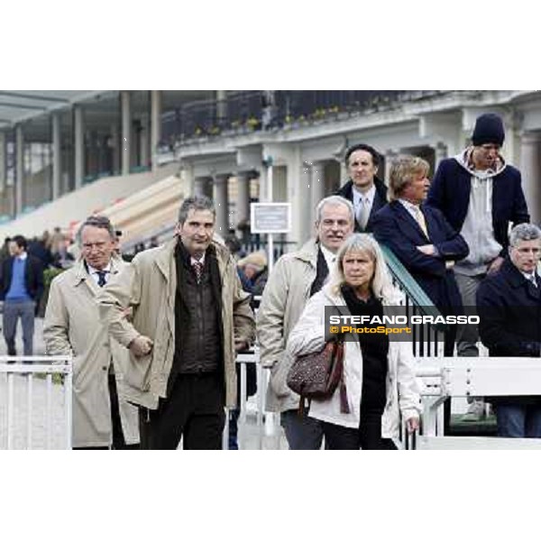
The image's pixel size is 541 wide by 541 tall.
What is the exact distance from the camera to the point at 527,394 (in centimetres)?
1353

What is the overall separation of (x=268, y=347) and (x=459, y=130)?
2363cm

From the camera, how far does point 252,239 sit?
39.7 meters

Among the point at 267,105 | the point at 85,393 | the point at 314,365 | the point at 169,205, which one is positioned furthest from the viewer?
the point at 169,205

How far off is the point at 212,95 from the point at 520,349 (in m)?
42.6

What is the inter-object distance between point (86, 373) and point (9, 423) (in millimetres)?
987

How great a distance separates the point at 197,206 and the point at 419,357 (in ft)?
7.78

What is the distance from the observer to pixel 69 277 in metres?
14.0

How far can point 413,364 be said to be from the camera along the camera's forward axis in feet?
38.4

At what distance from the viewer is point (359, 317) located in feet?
37.9

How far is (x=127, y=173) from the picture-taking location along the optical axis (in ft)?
255

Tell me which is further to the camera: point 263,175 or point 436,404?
point 263,175

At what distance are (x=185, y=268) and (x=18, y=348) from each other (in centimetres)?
2469

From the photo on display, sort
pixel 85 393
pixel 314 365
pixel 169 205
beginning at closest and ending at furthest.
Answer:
1. pixel 314 365
2. pixel 85 393
3. pixel 169 205

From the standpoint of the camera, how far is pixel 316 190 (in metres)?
44.1

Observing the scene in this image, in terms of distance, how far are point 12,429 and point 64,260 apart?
33166mm

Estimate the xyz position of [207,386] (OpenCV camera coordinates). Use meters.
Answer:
(-0.32, 0.59, 12.46)

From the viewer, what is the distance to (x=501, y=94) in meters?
25.0

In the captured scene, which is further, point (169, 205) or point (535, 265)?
point (169, 205)

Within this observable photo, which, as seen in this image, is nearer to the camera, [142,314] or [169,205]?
[142,314]

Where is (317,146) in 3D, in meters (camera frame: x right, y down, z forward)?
(0.86, -2.26, 44.31)

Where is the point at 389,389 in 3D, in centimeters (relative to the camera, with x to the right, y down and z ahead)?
(58, 58, 1171)

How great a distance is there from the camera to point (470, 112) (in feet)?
111
